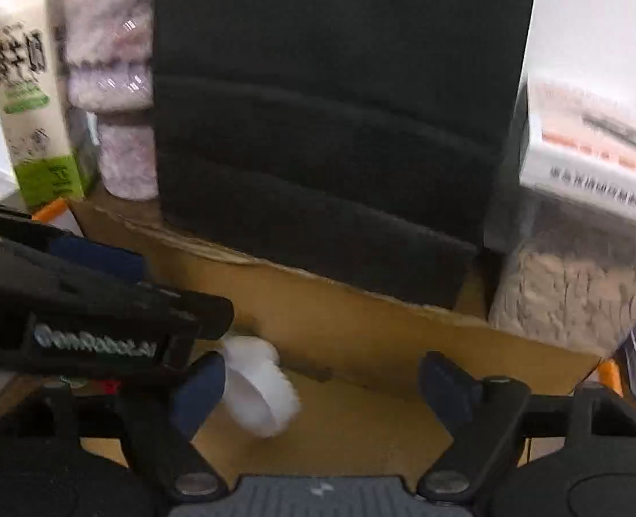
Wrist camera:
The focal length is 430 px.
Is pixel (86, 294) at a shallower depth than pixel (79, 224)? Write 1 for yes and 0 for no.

1

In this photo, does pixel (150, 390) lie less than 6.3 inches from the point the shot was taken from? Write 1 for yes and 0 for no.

1

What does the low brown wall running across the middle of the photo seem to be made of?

It seems to be made of cardboard.

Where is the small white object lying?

Inside an open brown box

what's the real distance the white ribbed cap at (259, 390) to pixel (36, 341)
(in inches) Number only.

5.1

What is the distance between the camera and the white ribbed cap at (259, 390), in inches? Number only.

7.5

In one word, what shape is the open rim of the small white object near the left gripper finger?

Round

